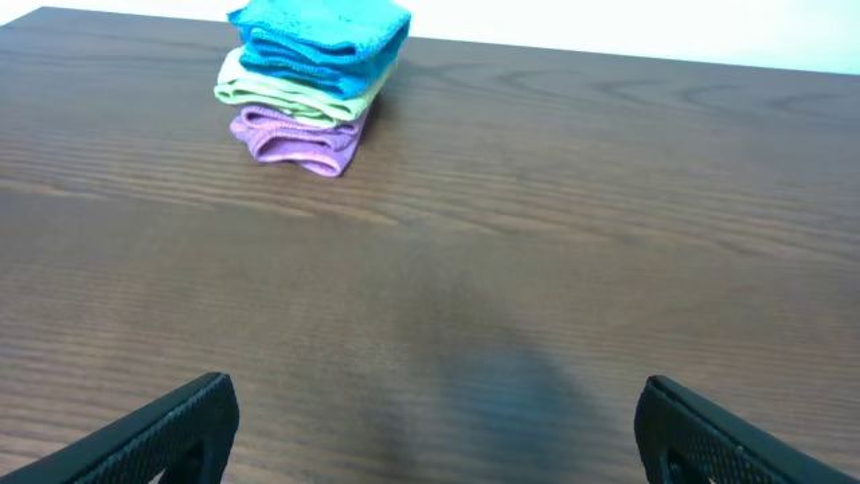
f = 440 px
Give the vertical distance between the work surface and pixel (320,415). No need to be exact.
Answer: Approximately 0 mm.
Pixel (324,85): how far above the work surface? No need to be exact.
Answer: Approximately 61 mm.
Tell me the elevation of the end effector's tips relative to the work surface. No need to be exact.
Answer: Approximately 131 mm.
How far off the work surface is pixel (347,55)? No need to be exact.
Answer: Approximately 83 mm.
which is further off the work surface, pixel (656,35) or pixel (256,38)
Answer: Pixel (256,38).
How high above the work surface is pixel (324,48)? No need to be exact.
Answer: Approximately 89 mm.
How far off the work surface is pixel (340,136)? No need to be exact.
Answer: Approximately 25 mm.
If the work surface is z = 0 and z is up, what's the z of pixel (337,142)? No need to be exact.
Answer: Approximately 22 mm.
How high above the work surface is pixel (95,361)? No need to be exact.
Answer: Approximately 0 mm.
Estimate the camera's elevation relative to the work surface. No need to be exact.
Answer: Approximately 223 mm.
